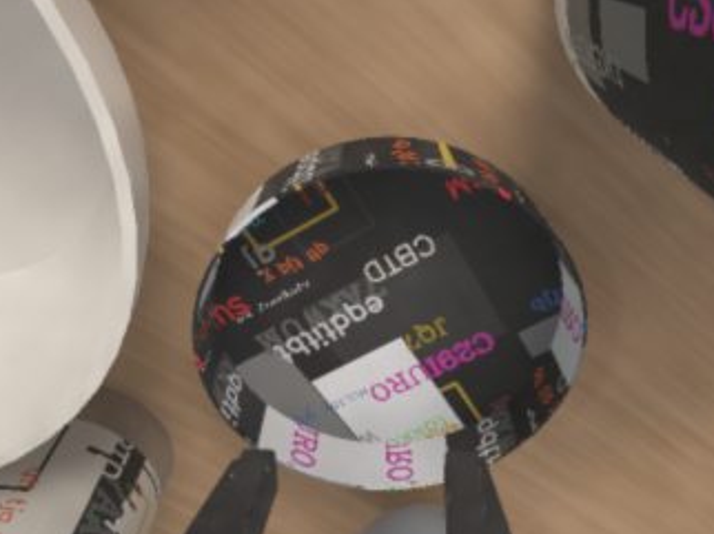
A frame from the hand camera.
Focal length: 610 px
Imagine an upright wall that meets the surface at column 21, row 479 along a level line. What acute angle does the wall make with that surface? roughly 0 degrees
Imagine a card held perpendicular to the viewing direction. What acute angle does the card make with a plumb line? roughly 62 degrees
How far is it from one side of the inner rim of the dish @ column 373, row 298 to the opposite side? roughly 9.7 centimeters
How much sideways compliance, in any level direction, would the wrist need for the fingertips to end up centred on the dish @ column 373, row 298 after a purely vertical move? roughly 1.0 centimeters
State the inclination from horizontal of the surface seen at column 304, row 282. roughly 0 degrees
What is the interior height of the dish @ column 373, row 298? roughly 1.7 centimeters
